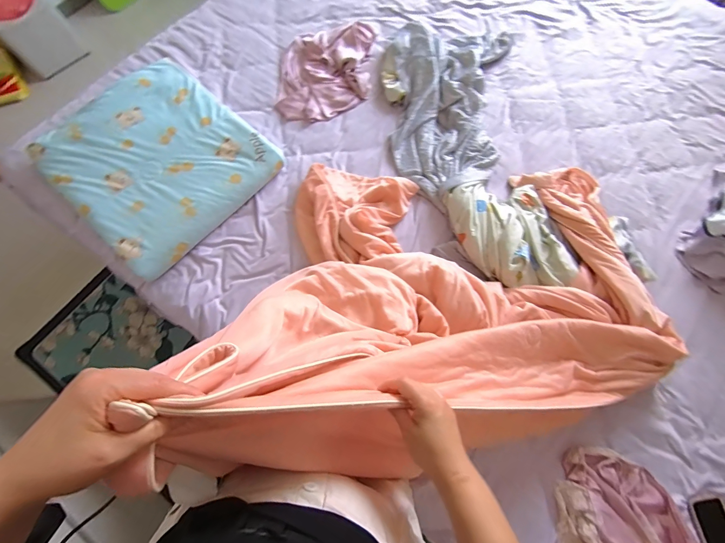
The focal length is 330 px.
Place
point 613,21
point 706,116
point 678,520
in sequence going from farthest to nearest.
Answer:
point 613,21 → point 706,116 → point 678,520

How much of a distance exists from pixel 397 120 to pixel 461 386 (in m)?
0.79

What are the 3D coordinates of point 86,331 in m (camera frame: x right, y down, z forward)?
(-1.066, 0.233, 1.287)

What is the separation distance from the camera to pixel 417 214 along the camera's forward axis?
3.028 feet

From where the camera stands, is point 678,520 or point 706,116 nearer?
point 678,520

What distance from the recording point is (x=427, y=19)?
1.15 metres

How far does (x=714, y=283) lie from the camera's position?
87.2 centimetres

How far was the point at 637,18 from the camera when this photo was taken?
3.810 feet

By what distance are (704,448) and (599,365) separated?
13.18 inches

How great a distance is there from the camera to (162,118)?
2.936ft

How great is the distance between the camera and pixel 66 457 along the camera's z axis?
0.23 meters

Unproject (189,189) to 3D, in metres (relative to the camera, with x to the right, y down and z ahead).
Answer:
(-0.428, -0.204, 0.825)

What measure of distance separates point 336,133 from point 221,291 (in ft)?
1.84

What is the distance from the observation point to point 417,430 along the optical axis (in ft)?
1.30

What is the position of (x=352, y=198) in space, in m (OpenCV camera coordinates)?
(-0.027, -0.193, 0.885)

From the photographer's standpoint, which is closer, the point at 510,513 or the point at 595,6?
the point at 510,513

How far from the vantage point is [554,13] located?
3.833 ft

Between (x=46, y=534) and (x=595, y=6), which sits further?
(x=595, y=6)

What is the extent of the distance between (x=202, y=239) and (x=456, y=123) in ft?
2.58

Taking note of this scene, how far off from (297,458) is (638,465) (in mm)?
801

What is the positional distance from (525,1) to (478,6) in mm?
170

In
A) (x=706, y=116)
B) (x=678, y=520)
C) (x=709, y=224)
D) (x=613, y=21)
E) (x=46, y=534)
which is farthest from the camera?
(x=613, y=21)

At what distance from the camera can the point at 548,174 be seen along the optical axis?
3.063 ft
